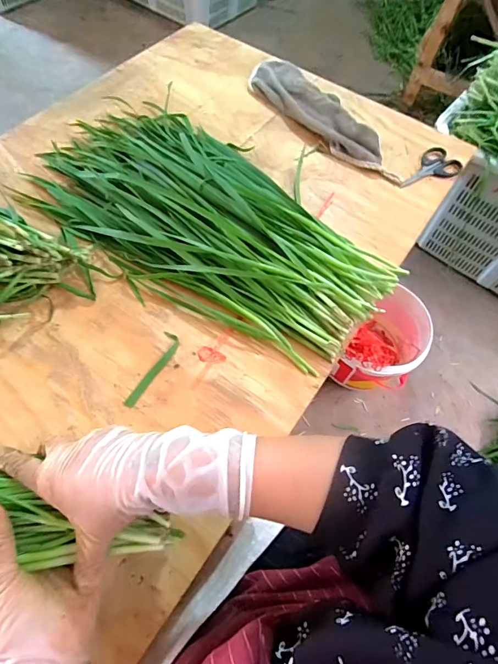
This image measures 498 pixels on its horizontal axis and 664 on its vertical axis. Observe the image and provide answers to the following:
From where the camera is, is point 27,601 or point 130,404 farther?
point 130,404

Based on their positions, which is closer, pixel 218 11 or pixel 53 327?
pixel 53 327

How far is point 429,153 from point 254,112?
0.979 feet

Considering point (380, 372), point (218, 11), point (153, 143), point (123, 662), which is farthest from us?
point (218, 11)

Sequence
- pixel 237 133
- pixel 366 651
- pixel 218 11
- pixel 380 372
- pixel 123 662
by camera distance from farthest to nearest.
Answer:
1. pixel 218 11
2. pixel 380 372
3. pixel 237 133
4. pixel 123 662
5. pixel 366 651

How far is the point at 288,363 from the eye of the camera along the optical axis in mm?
453

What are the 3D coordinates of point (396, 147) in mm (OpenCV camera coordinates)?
(244, -305, 650)

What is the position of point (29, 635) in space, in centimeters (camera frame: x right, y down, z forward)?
(-14.2, 19.6, 25.4)

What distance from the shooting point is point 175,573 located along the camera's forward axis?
0.35 m

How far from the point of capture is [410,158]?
2.101 ft

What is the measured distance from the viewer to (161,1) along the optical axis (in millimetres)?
1836

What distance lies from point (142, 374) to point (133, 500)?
20.6cm

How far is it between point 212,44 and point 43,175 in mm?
453

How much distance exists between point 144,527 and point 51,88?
187.5 cm

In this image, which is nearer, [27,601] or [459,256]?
[27,601]

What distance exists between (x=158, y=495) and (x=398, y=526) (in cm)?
14.4

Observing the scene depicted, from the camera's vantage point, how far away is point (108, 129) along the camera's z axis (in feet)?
2.02

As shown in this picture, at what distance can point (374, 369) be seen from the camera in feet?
3.31

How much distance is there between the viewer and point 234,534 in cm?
39.1

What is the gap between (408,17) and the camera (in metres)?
1.87

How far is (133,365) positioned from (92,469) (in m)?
0.19

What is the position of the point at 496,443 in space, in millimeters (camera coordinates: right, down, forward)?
(599, 270, 953)

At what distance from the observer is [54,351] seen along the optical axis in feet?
1.46
